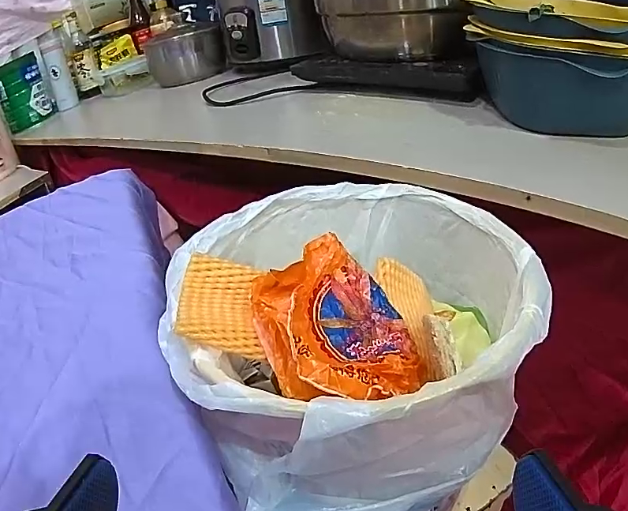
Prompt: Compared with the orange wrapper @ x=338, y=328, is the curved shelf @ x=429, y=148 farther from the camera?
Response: yes

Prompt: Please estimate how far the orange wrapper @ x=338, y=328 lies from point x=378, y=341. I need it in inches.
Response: 1.1

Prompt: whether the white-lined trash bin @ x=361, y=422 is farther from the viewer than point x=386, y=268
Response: no

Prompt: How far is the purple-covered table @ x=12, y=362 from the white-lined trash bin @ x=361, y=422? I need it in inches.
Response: 11.5

